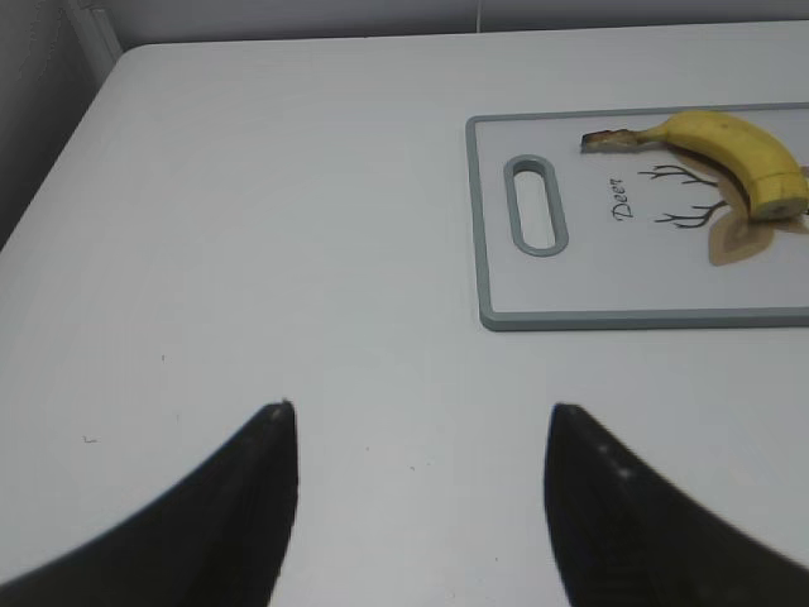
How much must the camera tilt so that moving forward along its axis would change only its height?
Approx. 39 deg.

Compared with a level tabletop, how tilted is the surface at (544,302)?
Approx. 1 deg.

